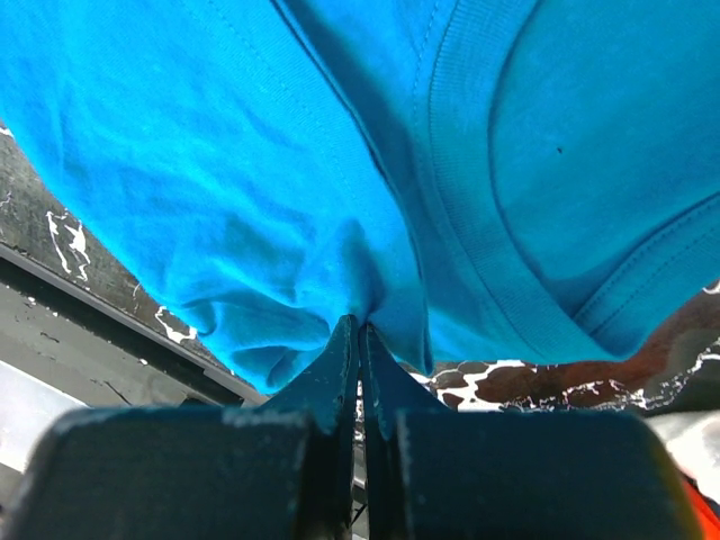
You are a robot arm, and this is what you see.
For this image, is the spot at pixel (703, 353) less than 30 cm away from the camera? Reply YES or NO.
YES

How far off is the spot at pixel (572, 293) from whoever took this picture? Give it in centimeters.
From the viewpoint of this photo, the spot at pixel (572, 293) is 14.4 cm away.

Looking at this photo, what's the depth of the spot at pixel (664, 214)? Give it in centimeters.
Measured from the camera, the spot at pixel (664, 214) is 11.8 cm away.

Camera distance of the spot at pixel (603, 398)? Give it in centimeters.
Looking through the camera, the spot at pixel (603, 398) is about 18.2 cm away.

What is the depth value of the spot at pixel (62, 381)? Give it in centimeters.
The camera sees the spot at pixel (62, 381) at a depth of 32.8 cm.

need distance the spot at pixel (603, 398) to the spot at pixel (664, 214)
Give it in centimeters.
The distance of the spot at pixel (603, 398) from the spot at pixel (664, 214) is about 9.5 cm.

